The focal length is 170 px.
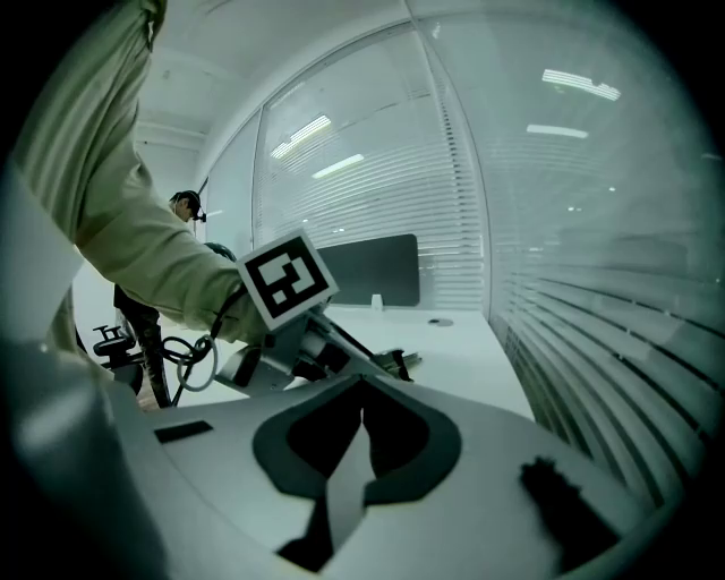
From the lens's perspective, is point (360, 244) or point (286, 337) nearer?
point (286, 337)

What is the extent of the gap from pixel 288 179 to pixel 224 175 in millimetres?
1267

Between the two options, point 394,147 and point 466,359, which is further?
point 394,147

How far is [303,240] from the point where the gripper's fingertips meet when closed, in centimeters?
11.0

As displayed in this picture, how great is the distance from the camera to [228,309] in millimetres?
143

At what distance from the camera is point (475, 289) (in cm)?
50.6

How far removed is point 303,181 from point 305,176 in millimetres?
32

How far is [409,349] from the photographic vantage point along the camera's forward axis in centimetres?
32.1

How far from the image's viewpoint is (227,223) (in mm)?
1290

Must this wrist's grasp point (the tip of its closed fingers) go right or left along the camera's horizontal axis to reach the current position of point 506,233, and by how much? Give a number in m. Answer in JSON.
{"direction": "right", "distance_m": 0.392}

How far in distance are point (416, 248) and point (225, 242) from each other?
1.696 meters

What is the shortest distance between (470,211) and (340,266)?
0.523 metres

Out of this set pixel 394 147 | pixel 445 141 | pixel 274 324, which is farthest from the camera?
pixel 394 147

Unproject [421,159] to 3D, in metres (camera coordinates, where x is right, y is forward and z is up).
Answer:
(0.211, 0.515, 0.466)

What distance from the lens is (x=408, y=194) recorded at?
561 millimetres

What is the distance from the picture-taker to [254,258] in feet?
0.417

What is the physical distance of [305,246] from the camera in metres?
0.141

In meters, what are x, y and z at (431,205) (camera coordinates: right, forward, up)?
(0.232, 0.533, 0.283)

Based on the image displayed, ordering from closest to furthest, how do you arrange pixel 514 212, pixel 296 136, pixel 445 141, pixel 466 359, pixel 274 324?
1. pixel 274 324
2. pixel 466 359
3. pixel 514 212
4. pixel 445 141
5. pixel 296 136

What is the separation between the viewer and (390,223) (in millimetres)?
610

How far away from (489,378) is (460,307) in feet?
1.243

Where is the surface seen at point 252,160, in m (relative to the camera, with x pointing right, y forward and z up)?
(-0.863, 1.001, 0.989)

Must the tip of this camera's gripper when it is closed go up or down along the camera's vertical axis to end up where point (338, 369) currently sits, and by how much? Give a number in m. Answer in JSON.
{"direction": "down", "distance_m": 0.025}

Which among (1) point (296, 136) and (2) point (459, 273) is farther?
(1) point (296, 136)

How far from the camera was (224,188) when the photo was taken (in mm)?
1296

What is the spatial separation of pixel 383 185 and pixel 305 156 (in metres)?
0.516

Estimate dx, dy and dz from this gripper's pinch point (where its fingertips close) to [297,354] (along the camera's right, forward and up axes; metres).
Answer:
(-0.051, 0.033, -0.005)
